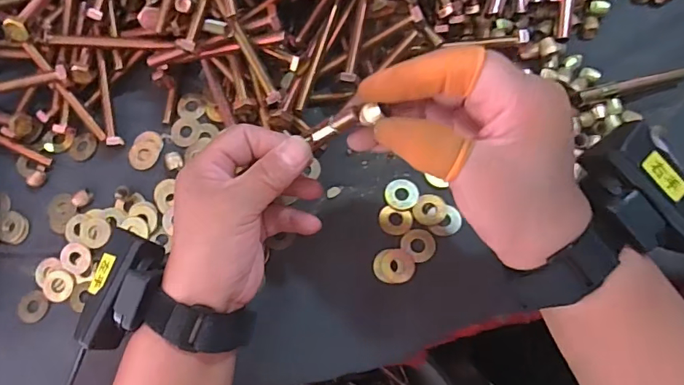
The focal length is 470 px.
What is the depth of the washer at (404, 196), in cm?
35.2
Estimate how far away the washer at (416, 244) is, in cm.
34.1
